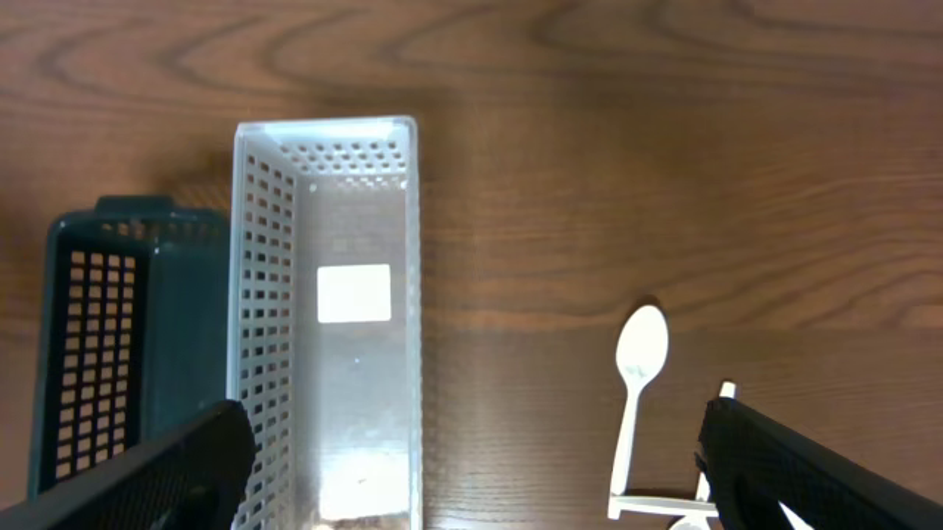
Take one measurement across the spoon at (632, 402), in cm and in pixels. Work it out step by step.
True size ≈ 15.2 cm
Edges: (617, 495), (649, 305)
Size in pixels = √((649 − 617)² + (495 − 305)²) = 193 px
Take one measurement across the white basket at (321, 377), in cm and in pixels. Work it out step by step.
True size ≈ 12.7 cm
Edges: (229, 323), (419, 323)
Size in pixels = 419 − 229 = 190 px
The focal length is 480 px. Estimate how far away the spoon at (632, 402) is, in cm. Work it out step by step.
Depth = focal length × true size ÷ size in pixels = 480 × 15.2 ÷ 193 = 37.8 cm
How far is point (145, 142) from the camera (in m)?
0.420
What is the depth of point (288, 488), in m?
0.374
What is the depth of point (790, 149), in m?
0.391
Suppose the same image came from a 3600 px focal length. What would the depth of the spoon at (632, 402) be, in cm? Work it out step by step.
Depth = focal length × true size ÷ size in pixels = 3600 × 15.2 ÷ 193 = 283.5 cm
